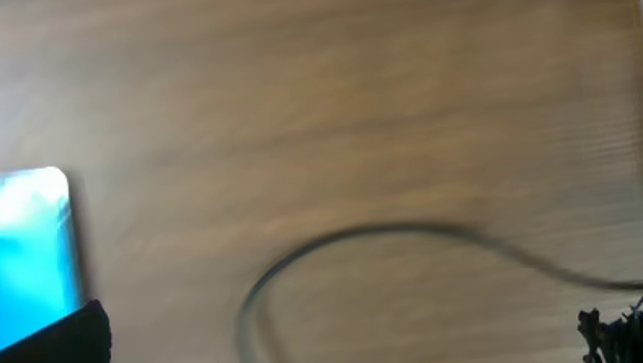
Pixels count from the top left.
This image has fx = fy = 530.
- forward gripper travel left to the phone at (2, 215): 7 inches
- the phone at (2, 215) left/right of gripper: left
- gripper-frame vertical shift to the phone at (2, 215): 3 inches down
